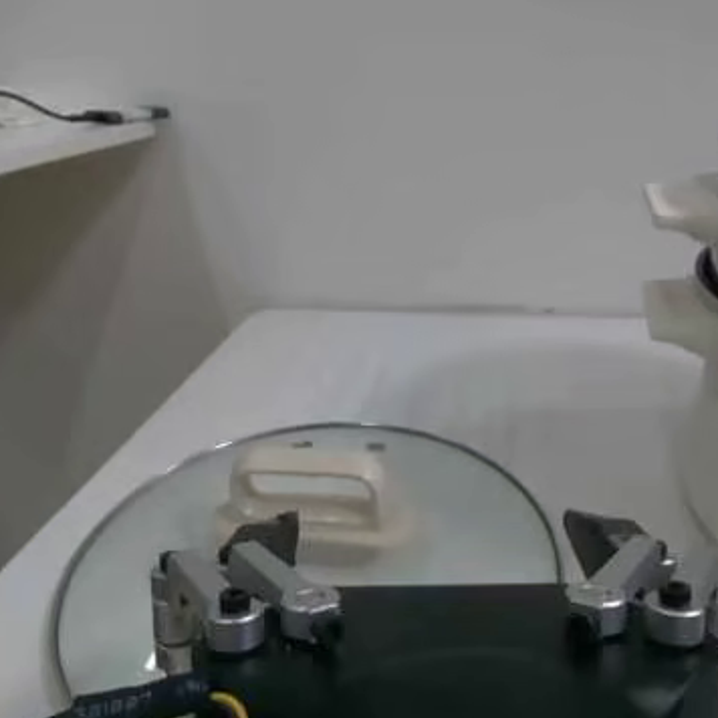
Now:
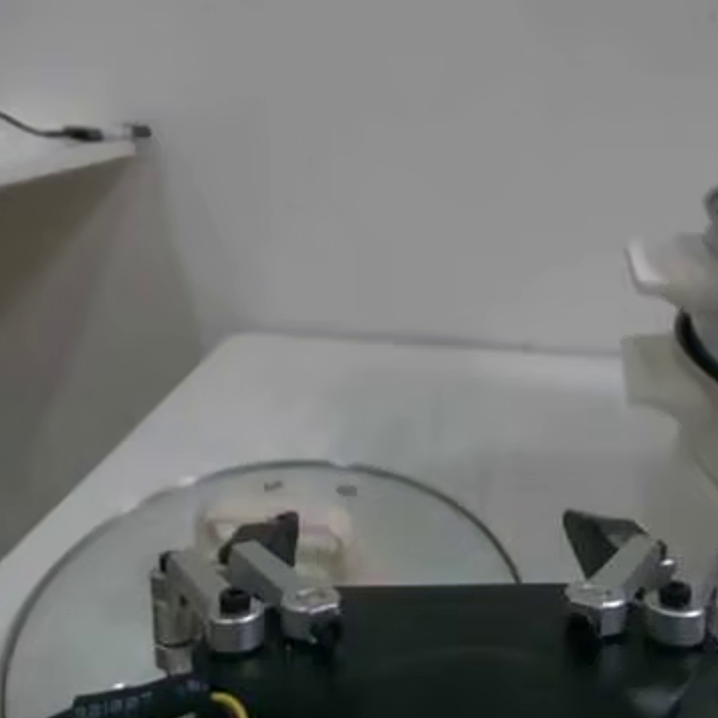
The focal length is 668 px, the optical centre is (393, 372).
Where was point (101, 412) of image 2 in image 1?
[132, 393]
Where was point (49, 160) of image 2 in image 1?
[73, 142]
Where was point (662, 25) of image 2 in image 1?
out of view
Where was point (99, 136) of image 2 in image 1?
[119, 118]
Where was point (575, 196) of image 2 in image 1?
[592, 155]
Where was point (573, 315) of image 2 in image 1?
[594, 276]
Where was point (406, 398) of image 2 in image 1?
[430, 362]
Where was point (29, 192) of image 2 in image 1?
[53, 179]
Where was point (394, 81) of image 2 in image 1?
[406, 48]
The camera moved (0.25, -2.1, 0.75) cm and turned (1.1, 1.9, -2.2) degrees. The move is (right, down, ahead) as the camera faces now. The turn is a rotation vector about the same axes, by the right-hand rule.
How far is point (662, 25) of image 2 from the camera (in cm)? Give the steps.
Same point in image 1: out of view, so can't triangulate
Depth ≈ 58.6 cm
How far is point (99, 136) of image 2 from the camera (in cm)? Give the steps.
Same point in image 1: (119, 118)
Lens distortion: small
Corrected for the turn = (119, 118) rotated by (-1.1, -1.9, 2.2) degrees = (105, 118)
Shift in y = 118 - 136 = -18 px
Pixels from centre = 118 - 372 = -254 px
Depth = (focal length · move down - pixels from centre · move ahead) / shift = (668 · (-2.1) - (-254) · 0.75) / (-18) = (-1402.8 - (-190.5)) / (-18) = -1212.3 / (-18) = 67.3 cm
